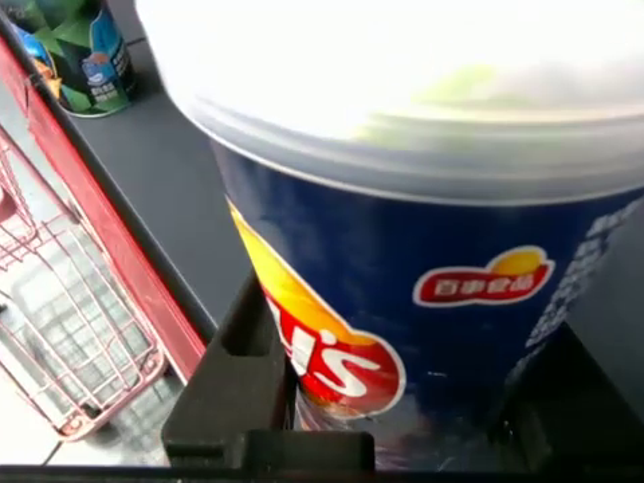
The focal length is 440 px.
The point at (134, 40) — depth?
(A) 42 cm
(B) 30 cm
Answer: (A) 42 cm
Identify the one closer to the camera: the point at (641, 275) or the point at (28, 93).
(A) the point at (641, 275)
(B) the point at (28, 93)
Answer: (A) the point at (641, 275)
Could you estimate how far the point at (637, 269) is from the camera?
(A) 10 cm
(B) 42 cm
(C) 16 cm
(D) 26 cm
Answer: (D) 26 cm
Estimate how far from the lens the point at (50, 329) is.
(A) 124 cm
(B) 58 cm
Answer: (A) 124 cm
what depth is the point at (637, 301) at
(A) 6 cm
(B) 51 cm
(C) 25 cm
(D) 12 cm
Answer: (C) 25 cm
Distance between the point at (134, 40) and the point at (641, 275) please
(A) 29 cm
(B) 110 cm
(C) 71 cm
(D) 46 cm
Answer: (D) 46 cm
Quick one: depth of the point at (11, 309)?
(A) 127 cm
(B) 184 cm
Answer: (A) 127 cm
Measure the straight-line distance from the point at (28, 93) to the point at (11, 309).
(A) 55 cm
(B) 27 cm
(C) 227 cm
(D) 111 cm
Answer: (D) 111 cm
